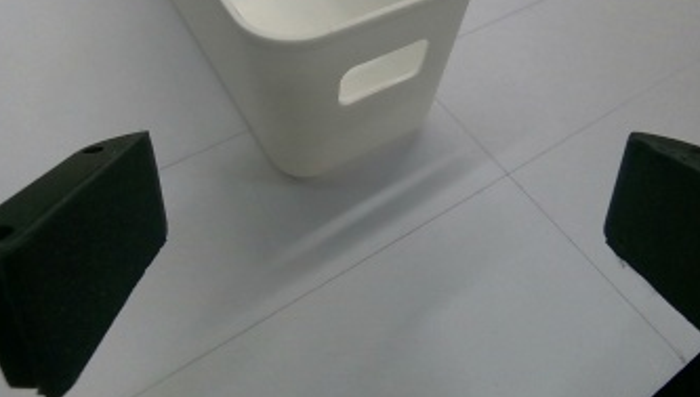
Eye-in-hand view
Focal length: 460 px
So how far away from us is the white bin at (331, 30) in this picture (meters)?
About 0.142 meters from the camera.
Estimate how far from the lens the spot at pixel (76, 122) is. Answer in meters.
The spot at pixel (76, 122) sits about 0.237 meters away.
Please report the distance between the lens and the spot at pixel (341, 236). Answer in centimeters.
The spot at pixel (341, 236) sits about 21.0 centimeters away.
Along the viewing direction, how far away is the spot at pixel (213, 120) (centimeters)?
The depth is 24.1 centimeters.
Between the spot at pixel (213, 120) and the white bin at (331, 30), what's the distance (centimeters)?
Estimated: 12.0 centimeters.
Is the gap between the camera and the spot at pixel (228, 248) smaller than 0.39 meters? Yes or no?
Yes
